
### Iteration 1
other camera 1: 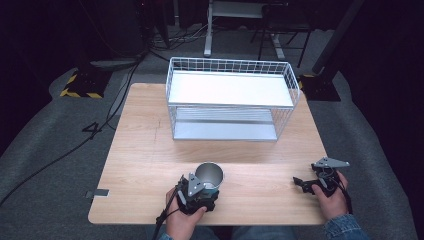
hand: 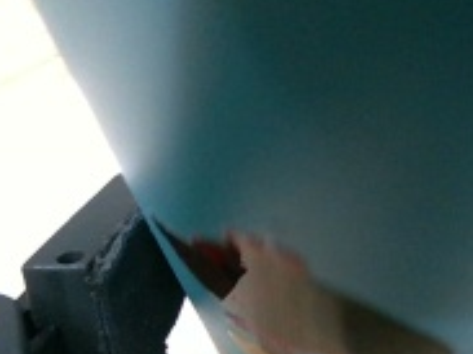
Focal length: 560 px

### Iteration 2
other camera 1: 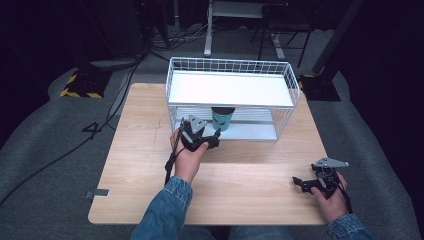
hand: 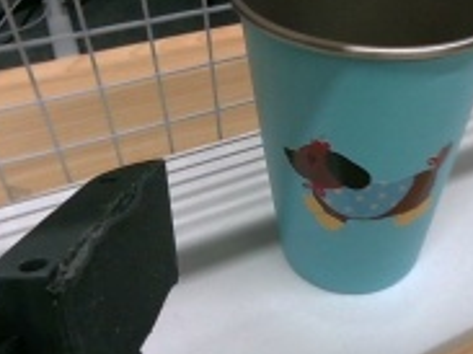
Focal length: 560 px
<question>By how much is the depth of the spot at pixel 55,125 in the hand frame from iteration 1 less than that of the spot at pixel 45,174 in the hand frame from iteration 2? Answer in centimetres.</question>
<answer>15.8 cm</answer>
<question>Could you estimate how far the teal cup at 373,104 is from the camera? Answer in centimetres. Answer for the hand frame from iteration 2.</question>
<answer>15.3 cm</answer>
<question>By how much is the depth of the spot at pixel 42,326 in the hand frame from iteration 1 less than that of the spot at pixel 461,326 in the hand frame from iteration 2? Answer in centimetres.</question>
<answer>12.9 cm</answer>
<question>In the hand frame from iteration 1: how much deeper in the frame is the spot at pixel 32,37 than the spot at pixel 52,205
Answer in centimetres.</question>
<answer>3.7 cm</answer>
